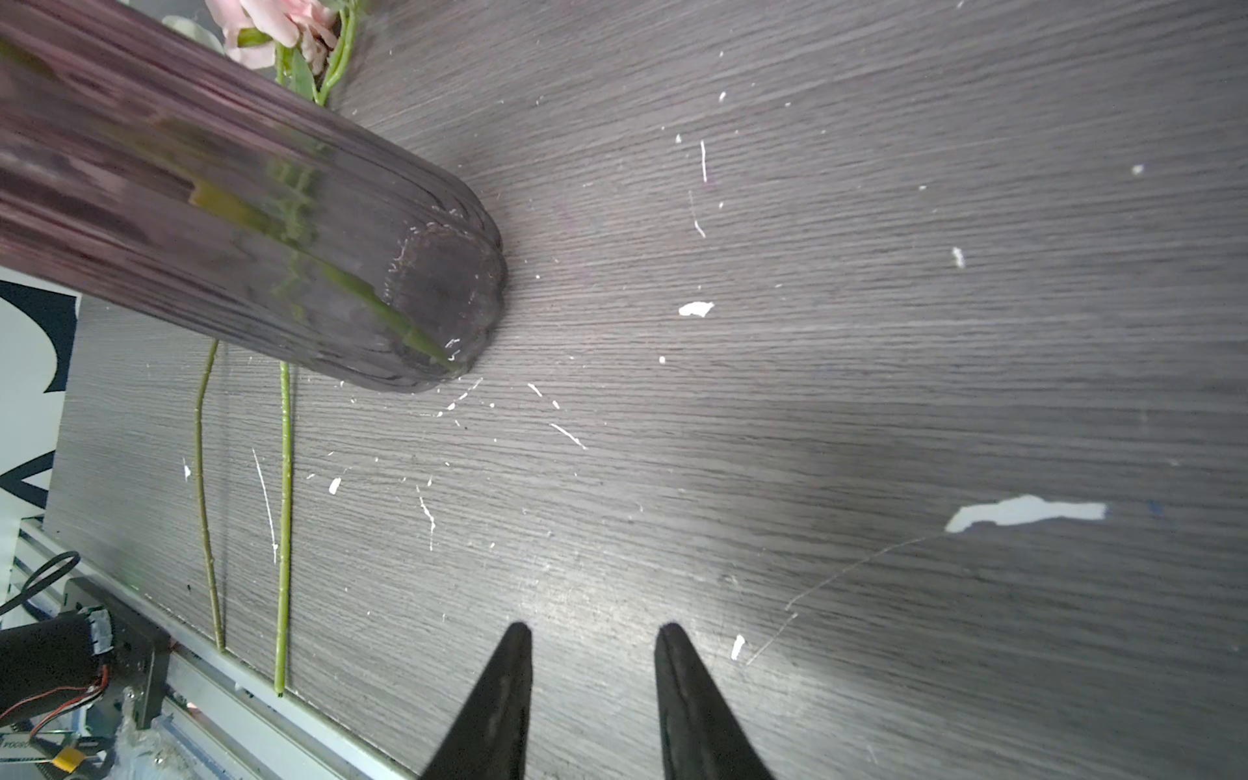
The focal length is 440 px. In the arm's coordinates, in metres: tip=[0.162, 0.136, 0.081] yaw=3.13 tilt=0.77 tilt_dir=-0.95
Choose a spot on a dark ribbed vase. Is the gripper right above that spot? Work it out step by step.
Dark ribbed vase: at (236, 223)
Where the gripper would land: (694, 564)
Offset right in the picture ≈ -0.117 m
Offset up in the picture ≈ 0.108 m
Picture right, in the arm's axes = (cos(yaw), sin(yaw)) = (cos(3.13), sin(3.13)) = (-1.000, 0.012)
Picture up, in the arm's axes = (-sin(yaw), cos(yaw)) = (-0.012, -1.000)
Move = offset right * picture right + offset up * picture up = -0.117 * (-1.000, 0.012) + 0.108 * (-0.012, -1.000) = (0.116, -0.109) m
Goal = tip + move = (0.162, 0.136) + (0.116, -0.109) = (0.278, 0.027) m
Distance to move = sqrt(0.116^2 + (-0.109)^2) = 0.159 m
Lined up (within 0.02 m)? 0.159 >= 0.02, so no
